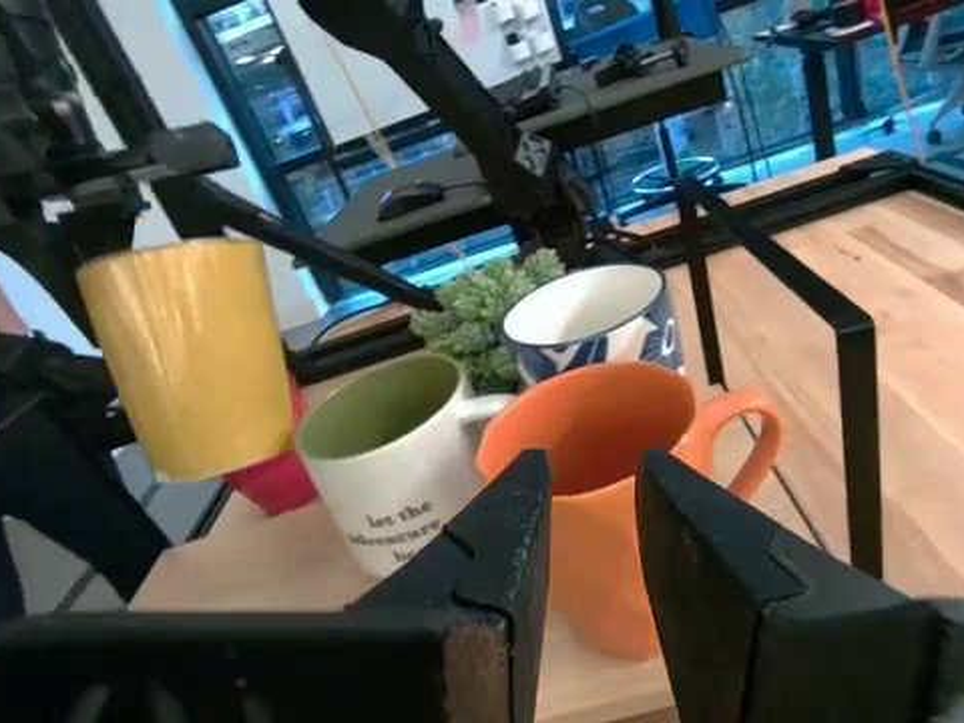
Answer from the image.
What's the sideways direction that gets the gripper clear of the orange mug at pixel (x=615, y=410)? left
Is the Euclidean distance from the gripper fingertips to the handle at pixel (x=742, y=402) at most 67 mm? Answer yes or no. No
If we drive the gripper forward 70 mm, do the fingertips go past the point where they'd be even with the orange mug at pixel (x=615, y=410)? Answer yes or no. No
